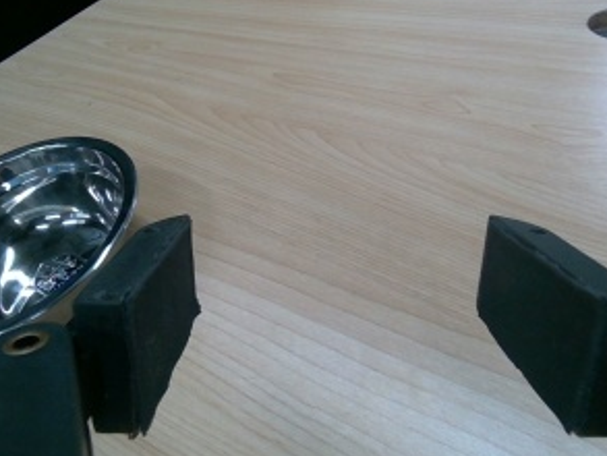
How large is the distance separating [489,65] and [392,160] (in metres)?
0.119

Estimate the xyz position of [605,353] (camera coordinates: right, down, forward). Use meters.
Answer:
(0.046, 0.019, 0.069)

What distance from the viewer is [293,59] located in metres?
0.372

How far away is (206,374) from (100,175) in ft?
0.437

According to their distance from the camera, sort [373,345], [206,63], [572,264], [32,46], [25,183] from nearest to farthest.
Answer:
[572,264], [373,345], [25,183], [206,63], [32,46]

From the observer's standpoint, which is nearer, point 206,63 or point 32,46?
point 206,63

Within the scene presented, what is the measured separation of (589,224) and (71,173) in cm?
28.4

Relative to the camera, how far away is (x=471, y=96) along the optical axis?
301mm

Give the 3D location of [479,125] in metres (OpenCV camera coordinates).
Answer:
(0.110, -0.064, 0.281)

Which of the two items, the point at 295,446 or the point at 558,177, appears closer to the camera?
the point at 295,446

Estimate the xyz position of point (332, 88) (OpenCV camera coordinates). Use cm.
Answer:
(2.2, -10.5, 33.5)

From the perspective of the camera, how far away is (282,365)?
7.85 inches

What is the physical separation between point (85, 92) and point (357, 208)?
0.945ft

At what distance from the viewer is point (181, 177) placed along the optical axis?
0.968ft

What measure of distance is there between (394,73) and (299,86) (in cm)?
7.2

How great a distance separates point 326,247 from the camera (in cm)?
23.8

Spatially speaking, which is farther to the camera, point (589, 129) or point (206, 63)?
point (206, 63)

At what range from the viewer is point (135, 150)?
0.324 m

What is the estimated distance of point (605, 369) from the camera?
0.228 feet

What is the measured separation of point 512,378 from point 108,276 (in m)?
0.165

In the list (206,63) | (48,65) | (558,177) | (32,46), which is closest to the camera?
(558,177)

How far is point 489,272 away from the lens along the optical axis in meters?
0.098

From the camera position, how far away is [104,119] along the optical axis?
0.360 metres
